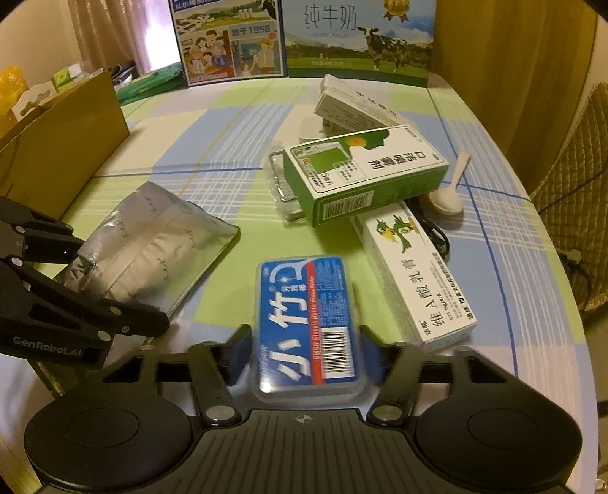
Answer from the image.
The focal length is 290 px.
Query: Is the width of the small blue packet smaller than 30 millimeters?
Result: No.
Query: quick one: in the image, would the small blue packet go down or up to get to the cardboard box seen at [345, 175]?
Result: Up.
